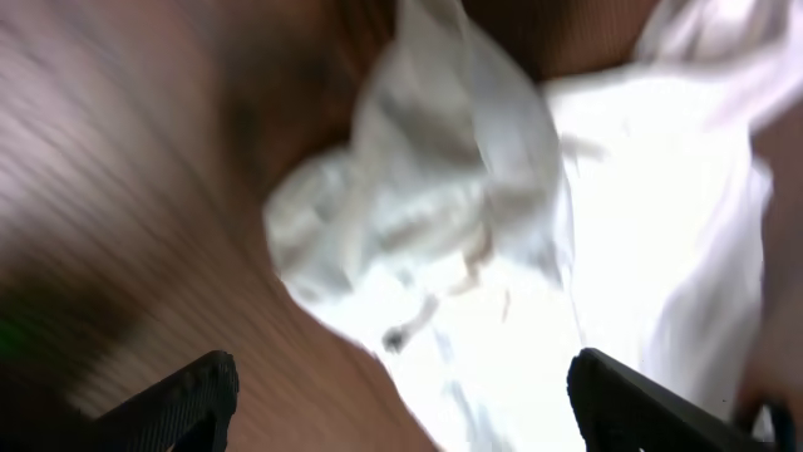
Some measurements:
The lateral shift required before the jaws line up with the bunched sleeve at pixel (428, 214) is 1 centimetre right.
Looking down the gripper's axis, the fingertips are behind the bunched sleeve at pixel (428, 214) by 9 centimetres.
